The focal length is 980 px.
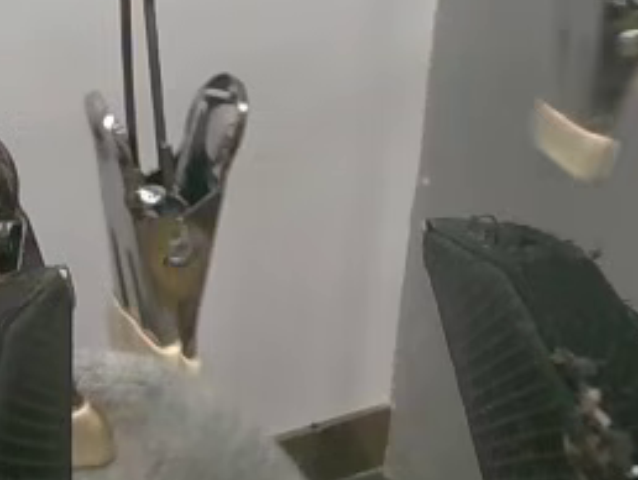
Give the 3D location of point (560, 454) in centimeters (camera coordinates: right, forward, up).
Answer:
(1.8, 7.7, -1.6)

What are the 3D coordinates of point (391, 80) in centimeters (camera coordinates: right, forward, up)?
(5.9, 84.4, 13.5)

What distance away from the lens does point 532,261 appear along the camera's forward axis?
9.1cm

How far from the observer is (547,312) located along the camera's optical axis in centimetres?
8.3

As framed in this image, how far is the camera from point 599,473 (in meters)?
0.072

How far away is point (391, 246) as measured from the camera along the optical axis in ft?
3.072

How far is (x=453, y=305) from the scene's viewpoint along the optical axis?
104mm

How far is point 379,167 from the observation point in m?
0.883

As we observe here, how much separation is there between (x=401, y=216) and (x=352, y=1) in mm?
222

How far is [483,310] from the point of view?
0.093m

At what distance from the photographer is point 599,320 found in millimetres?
82

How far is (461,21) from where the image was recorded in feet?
2.697

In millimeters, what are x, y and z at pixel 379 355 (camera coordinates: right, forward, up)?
(57, 998, -114)
